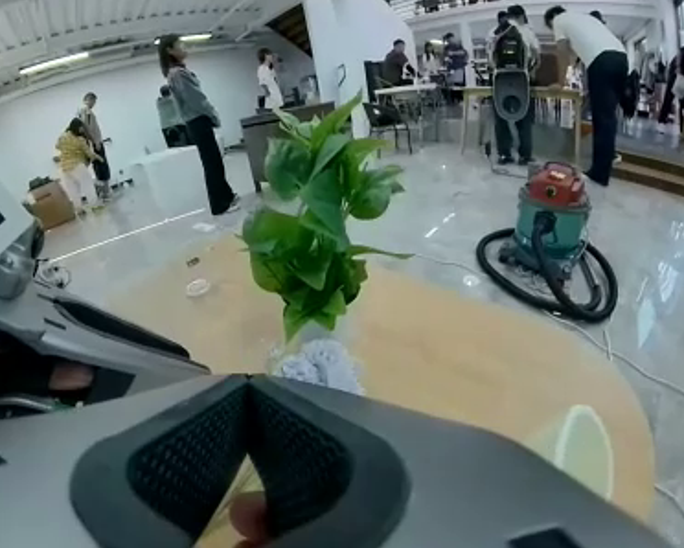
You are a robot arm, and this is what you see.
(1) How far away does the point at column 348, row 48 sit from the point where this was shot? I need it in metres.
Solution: 3.66
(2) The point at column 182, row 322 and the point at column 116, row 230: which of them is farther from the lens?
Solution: point at column 116, row 230
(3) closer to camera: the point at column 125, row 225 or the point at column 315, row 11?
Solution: point at column 125, row 225
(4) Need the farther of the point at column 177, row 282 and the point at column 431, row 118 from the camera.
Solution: point at column 431, row 118
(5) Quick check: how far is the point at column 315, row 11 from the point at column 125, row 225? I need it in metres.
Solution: 4.66
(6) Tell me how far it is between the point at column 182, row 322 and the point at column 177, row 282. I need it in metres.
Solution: 0.16
